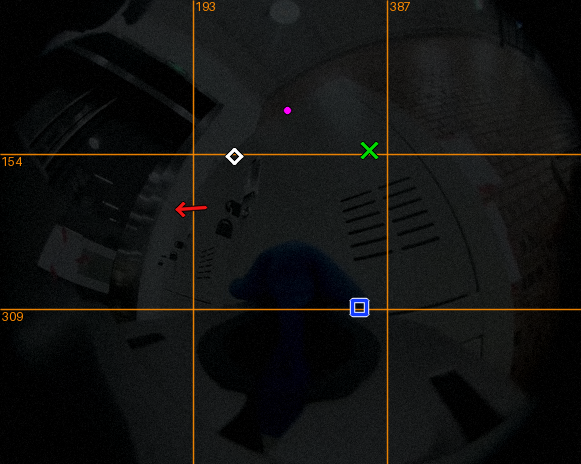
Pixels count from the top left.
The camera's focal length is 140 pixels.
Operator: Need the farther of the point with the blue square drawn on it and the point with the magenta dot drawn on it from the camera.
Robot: point with the magenta dot drawn on it
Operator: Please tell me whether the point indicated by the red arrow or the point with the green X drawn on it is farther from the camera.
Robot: point indicated by the red arrow
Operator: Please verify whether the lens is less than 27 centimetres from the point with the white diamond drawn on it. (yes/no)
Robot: No
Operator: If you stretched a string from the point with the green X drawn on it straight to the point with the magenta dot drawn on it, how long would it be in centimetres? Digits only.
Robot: 28.4
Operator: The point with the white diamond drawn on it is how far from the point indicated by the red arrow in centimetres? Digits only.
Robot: 56.9
